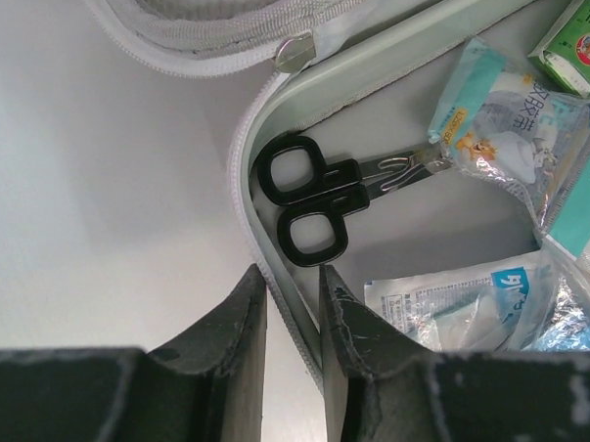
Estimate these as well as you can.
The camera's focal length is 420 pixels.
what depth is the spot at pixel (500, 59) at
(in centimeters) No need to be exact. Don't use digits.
Nineteen centimetres.

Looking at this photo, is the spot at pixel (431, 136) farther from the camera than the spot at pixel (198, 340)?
Yes.

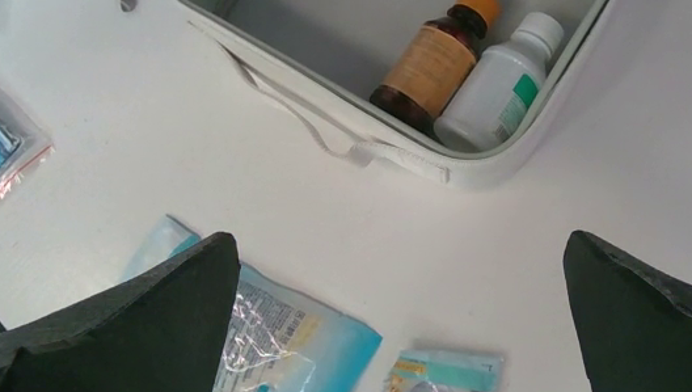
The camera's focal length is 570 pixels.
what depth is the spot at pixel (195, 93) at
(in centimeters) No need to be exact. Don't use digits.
Forty-two centimetres.

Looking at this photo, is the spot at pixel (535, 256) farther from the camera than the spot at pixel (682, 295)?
Yes.

